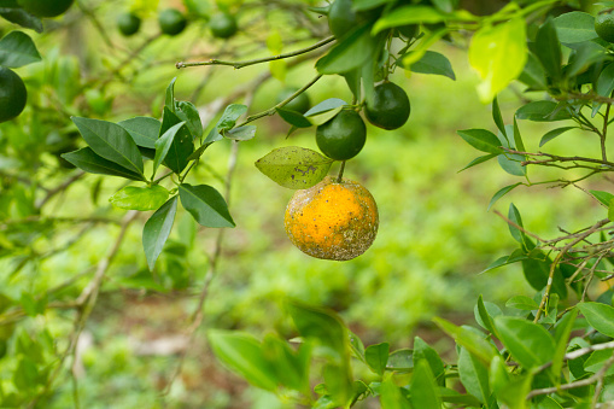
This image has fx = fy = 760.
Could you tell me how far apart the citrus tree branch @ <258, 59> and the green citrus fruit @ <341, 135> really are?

7.2 cm

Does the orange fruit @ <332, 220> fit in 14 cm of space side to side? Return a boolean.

true

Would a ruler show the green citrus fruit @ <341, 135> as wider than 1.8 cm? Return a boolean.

true

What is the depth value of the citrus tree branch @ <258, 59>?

48.3 cm

